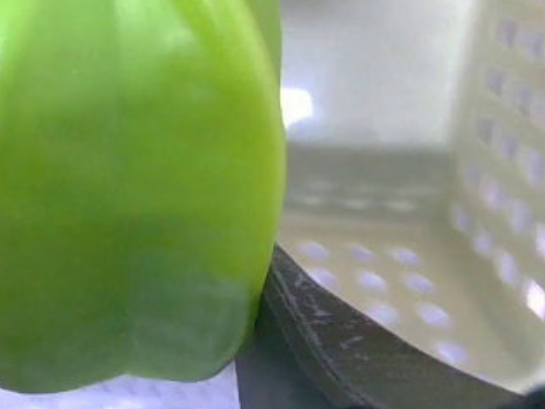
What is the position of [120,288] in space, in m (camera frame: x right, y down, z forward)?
(-0.021, 0.011, 0.102)

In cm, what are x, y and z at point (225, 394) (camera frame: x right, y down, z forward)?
(-1.9, 7.3, 29.7)

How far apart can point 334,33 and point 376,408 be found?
0.189m

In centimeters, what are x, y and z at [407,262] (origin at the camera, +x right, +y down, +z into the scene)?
(4.0, 1.7, 24.1)

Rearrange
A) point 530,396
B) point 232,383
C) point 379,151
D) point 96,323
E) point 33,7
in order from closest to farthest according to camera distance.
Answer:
point 530,396
point 33,7
point 96,323
point 379,151
point 232,383

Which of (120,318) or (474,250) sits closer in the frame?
(120,318)

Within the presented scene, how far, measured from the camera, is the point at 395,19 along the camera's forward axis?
0.240 meters

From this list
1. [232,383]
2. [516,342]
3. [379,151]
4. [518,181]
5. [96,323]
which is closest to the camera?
[96,323]

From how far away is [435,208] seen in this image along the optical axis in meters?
0.266

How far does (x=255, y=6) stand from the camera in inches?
3.89

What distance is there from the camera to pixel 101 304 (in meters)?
0.102

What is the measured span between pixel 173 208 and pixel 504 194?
0.169 meters

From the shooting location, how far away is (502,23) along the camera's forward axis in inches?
9.46

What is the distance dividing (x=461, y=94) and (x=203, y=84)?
0.180m

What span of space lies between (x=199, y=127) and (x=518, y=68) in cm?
16.8

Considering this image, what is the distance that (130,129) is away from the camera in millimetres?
88

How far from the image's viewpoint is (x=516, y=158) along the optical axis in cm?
23.6

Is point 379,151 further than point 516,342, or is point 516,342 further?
point 379,151

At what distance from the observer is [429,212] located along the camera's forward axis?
26.6 cm

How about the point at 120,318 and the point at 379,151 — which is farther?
the point at 379,151

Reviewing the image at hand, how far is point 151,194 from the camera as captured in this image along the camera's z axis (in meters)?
0.094

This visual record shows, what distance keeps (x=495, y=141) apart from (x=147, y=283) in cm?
17.2
